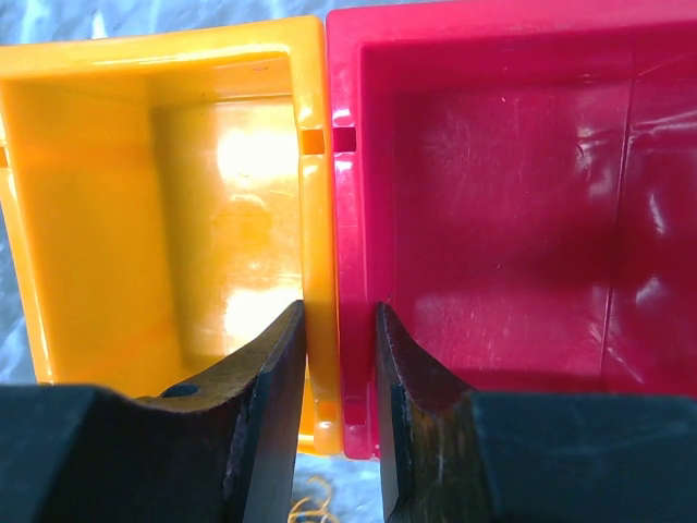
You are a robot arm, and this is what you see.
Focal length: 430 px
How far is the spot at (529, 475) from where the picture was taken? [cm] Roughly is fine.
The spot at (529, 475) sits about 3 centimetres away.
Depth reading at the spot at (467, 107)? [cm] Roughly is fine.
It's 19 centimetres away.
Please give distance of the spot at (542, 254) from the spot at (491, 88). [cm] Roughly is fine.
Estimated: 8 centimetres.
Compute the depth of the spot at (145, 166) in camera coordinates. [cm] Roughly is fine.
Roughly 22 centimetres from the viewpoint.
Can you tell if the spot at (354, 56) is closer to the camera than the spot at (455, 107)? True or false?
true
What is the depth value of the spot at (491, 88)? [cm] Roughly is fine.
About 19 centimetres from the camera.
